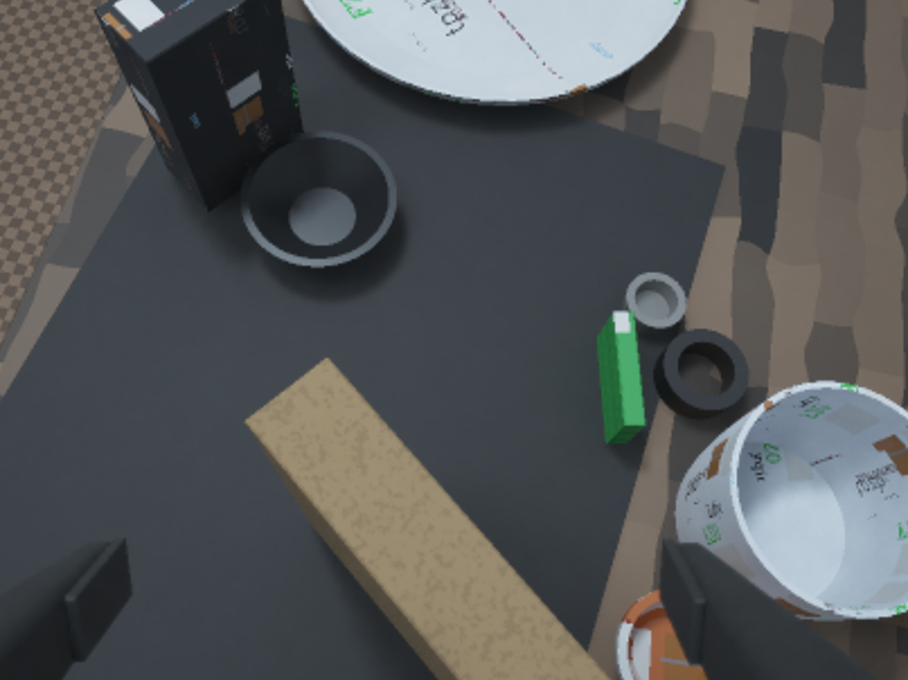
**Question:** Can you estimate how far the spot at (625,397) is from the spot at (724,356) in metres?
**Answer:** 0.078 metres.

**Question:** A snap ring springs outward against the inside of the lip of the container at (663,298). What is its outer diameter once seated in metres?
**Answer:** 0.025 metres.

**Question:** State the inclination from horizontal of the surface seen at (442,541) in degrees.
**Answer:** 0 deg.

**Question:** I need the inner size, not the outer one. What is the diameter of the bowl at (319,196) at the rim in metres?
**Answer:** 0.079 metres.

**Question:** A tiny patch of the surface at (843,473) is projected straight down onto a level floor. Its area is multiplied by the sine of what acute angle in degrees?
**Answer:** 6 deg.

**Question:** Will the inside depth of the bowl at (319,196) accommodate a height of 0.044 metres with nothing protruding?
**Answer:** No.

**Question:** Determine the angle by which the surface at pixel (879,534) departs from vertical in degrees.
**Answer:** 4 deg.

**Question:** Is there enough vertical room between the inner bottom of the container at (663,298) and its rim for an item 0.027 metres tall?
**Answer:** No.

